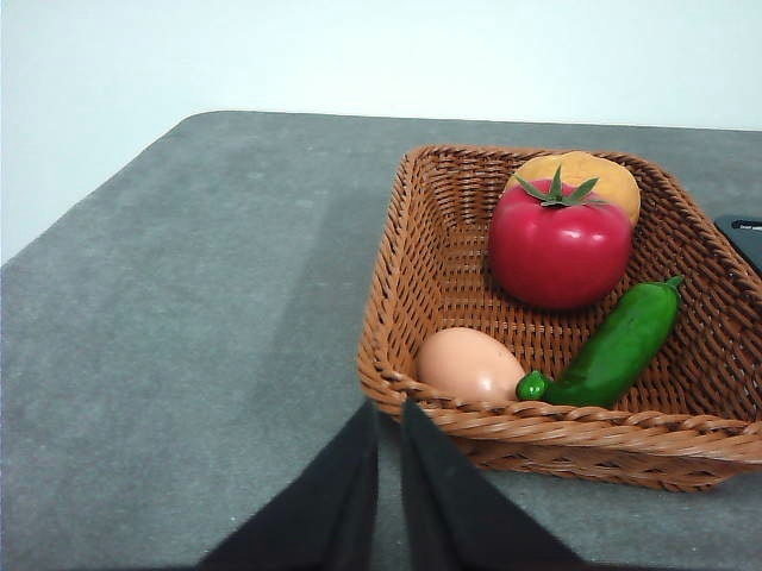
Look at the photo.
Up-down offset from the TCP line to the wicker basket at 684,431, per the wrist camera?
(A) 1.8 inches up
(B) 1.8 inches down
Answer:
B
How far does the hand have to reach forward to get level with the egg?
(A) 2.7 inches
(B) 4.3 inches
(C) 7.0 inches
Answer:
B
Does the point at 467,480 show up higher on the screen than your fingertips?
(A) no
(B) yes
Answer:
A
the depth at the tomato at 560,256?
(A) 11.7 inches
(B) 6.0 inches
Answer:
A
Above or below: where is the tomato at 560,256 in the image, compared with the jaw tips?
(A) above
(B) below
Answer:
A
